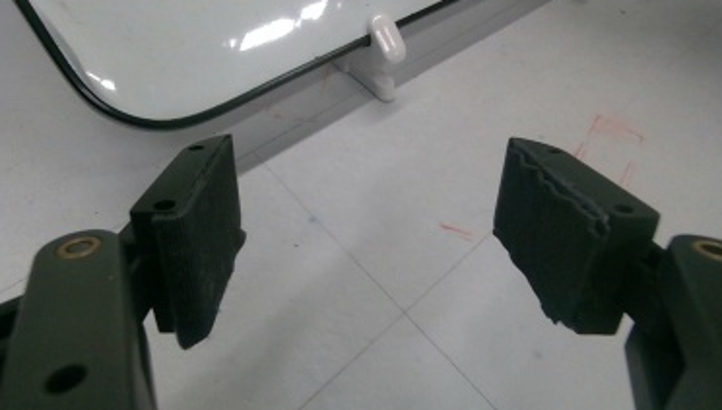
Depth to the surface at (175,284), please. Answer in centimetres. 8.0 centimetres
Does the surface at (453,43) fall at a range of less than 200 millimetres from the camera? no
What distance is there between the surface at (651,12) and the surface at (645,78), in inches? 3.0 inches
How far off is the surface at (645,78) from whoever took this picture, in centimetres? 24.6 centimetres
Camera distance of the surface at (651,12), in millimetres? 286 millimetres
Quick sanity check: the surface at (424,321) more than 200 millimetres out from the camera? no
